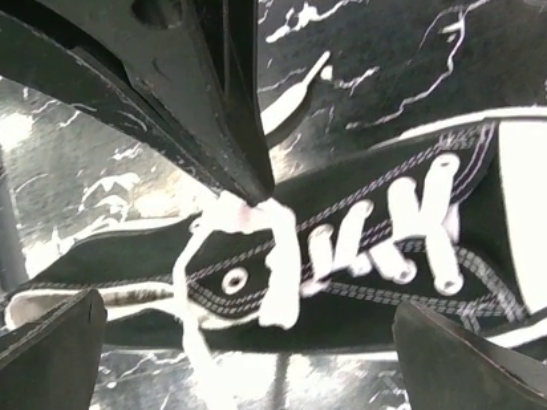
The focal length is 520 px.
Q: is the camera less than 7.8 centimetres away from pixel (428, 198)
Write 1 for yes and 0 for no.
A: 0
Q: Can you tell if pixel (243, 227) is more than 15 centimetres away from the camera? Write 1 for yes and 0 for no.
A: 1
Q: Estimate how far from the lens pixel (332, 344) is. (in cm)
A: 21 centimetres
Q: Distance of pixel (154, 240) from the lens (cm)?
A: 22 centimetres
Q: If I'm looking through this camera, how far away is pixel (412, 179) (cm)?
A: 19 centimetres
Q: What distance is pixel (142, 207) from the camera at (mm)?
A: 274 millimetres
